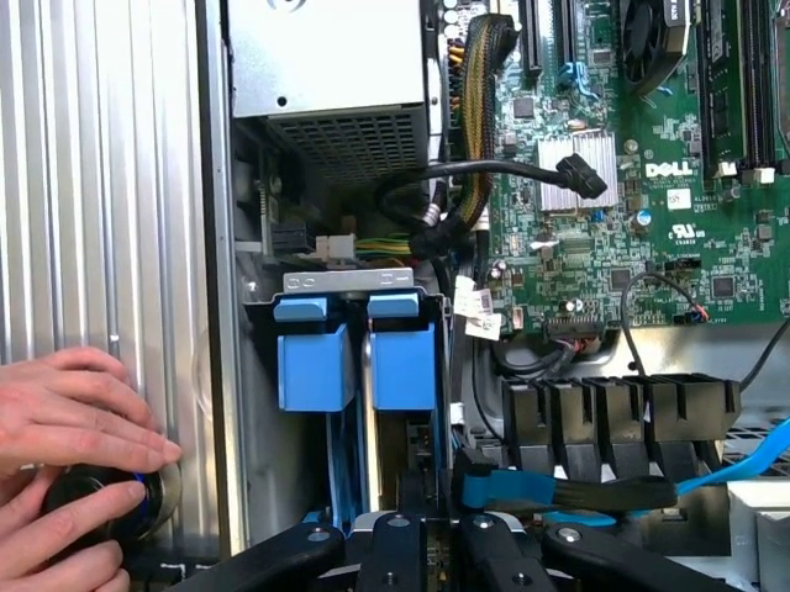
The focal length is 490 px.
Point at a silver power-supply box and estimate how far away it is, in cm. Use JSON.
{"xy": [333, 70], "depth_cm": 15.6}
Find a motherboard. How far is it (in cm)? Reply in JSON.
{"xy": [675, 111], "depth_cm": 28.9}
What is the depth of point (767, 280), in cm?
28.5
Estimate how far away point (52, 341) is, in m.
0.348
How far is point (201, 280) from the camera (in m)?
0.340
